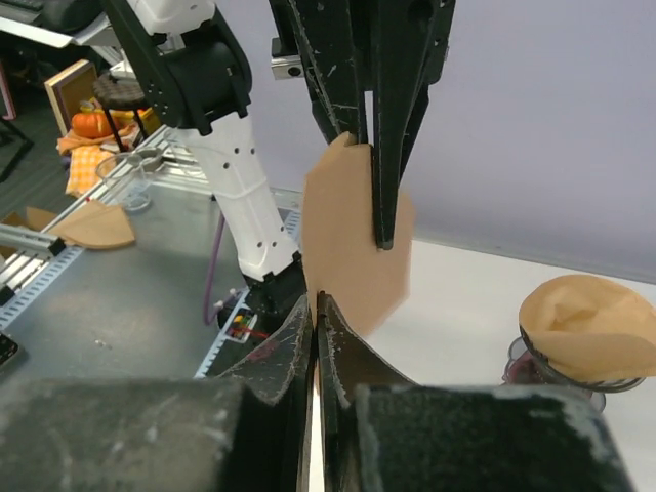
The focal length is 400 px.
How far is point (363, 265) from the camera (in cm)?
16.1
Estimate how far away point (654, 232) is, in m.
0.660
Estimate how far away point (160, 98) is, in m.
0.369
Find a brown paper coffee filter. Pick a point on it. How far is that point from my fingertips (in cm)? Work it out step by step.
Where the fingertips would meet: at (317, 304), depth: about 14.9 cm
Brown paper coffee filter: at (579, 338), depth: about 32.2 cm
Forward = object depth - fingertip depth = 32.2 - 14.9 = 17.3 cm
Right of the fingertips: about 20.7 cm
Down from the fingertips: about 5.2 cm
Straight-line distance = sqrt(forward^2 + right^2 + down^2) = sqrt(17.3^2 + 20.7^2 + 5.2^2) = 27.5 cm
